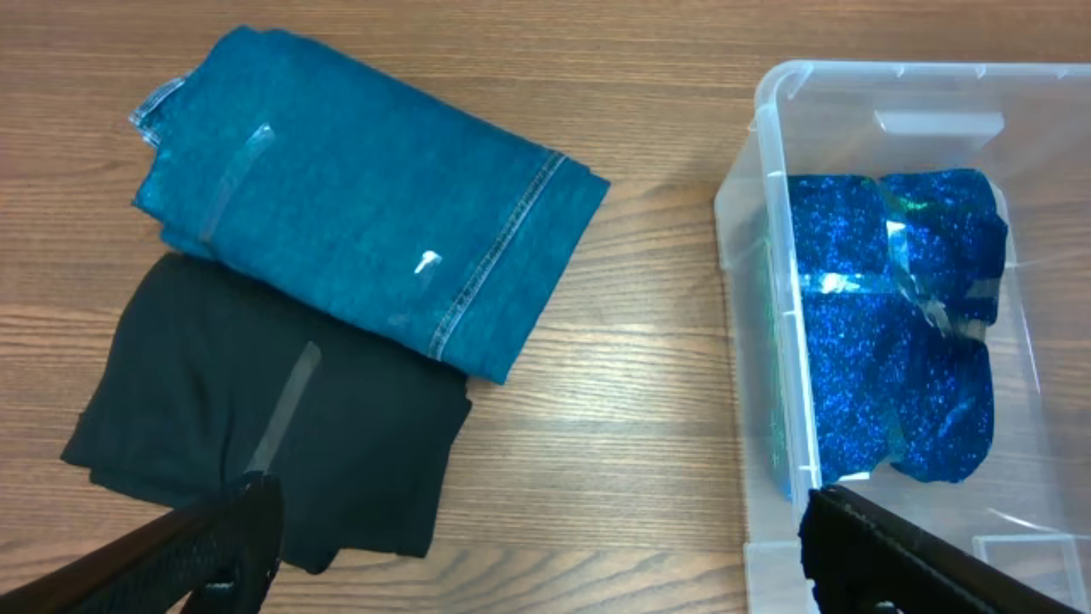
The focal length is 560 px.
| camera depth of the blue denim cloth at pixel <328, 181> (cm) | 38.2 |
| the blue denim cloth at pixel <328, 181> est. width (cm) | 17.8 |
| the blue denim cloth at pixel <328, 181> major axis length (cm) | 31.0 |
